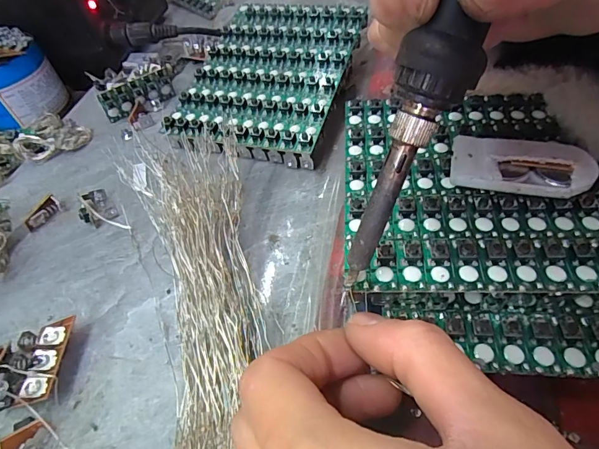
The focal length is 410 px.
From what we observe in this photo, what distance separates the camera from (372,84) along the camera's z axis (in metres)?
0.27

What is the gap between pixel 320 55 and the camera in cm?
25.5

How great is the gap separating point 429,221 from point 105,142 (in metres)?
0.21

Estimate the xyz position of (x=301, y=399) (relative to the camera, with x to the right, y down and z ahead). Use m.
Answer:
(0.000, 0.039, 0.093)

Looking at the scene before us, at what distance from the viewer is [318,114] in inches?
8.95

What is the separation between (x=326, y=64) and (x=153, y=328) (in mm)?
178

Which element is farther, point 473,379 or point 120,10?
point 120,10

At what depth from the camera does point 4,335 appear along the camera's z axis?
0.18 m

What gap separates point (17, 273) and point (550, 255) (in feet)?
0.77

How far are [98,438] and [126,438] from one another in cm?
1.1

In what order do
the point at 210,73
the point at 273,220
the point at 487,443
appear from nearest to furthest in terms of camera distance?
the point at 487,443 < the point at 273,220 < the point at 210,73

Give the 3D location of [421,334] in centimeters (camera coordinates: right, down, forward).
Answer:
(3.2, 2.8, 10.6)

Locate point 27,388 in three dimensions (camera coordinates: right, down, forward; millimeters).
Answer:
(-101, 61, 156)

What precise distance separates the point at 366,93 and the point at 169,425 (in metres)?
0.21

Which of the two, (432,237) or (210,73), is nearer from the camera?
(432,237)

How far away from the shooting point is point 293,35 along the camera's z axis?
0.27 meters

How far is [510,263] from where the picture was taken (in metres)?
0.14

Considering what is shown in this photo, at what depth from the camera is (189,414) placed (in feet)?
0.48

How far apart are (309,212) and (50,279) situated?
0.13m

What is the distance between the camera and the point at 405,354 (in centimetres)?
10.5

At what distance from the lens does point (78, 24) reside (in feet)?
0.91

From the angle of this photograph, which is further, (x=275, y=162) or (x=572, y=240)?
(x=275, y=162)

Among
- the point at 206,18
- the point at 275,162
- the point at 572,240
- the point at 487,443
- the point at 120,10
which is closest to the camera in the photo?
the point at 487,443
